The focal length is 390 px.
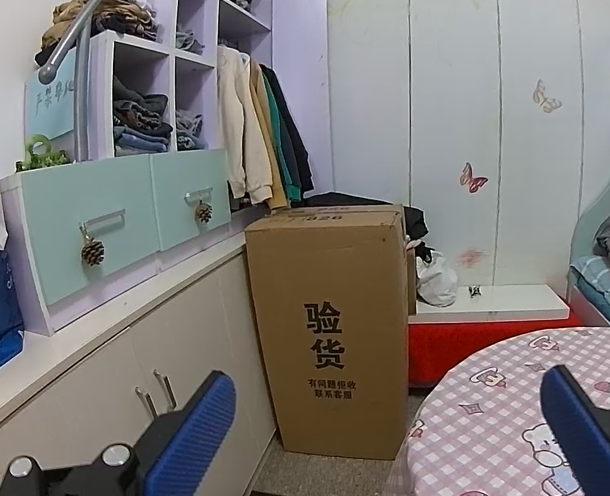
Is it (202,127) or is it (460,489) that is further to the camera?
(202,127)

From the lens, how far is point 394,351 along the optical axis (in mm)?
1087

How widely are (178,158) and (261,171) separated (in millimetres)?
342

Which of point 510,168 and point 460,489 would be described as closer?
point 460,489

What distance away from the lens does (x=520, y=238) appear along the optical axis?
156.2 cm

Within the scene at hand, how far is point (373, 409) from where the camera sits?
115.6 centimetres

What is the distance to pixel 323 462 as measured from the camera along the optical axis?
48.38 inches

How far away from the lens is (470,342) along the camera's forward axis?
137.9cm

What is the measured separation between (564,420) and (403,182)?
165.0cm

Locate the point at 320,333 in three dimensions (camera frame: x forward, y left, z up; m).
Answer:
(1.132, -0.041, -0.252)

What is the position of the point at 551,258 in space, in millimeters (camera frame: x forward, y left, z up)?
(1534, -1129, -41)

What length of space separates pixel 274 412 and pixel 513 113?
156.0 centimetres

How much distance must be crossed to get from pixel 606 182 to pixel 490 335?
927mm

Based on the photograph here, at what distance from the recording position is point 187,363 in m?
0.863

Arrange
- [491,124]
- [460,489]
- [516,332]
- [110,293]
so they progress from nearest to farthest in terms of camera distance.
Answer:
1. [460,489]
2. [110,293]
3. [516,332]
4. [491,124]

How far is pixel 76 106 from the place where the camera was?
692 mm

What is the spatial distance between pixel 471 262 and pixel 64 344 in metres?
1.608

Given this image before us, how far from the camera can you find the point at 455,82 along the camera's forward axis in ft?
4.864

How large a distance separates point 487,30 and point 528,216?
0.872m

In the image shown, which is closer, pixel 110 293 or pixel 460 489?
pixel 460 489

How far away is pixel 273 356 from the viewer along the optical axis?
1201 mm

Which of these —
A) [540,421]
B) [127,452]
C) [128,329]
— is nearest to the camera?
[127,452]

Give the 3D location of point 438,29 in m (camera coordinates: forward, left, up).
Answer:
(1.443, -0.535, 0.974)
